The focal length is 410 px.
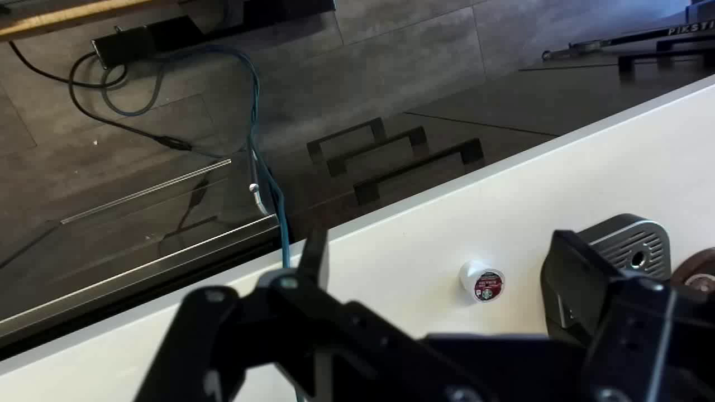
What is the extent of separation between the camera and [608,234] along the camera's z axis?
1.906ft

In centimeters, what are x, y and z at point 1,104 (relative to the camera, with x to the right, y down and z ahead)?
(-95.6, -26.1, 109.4)

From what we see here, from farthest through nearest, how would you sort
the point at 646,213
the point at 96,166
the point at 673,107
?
1. the point at 96,166
2. the point at 646,213
3. the point at 673,107

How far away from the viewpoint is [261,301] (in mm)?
113

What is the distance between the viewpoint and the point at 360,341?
85 millimetres

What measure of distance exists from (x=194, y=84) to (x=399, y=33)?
64.6 cm

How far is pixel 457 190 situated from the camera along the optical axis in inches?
21.15

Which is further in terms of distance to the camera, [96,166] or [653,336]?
[96,166]

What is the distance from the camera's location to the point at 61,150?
1.169 meters

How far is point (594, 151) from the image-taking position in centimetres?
57.8

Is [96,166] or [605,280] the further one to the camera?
[96,166]

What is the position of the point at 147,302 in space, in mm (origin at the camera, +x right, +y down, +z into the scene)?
(-264, 124, 509)

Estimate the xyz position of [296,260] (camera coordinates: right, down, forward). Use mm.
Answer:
(-78, 71, 504)

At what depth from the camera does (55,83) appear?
43.88 inches

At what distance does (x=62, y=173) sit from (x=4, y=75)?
284 millimetres

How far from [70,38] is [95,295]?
3.006 ft

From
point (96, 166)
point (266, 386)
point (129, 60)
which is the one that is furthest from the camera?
point (96, 166)

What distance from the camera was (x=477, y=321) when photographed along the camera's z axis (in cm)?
60.7

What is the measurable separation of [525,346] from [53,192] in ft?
4.724

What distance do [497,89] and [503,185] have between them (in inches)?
28.57

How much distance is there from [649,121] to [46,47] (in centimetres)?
136.4

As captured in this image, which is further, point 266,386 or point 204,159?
point 204,159

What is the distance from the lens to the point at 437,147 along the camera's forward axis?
0.755 m
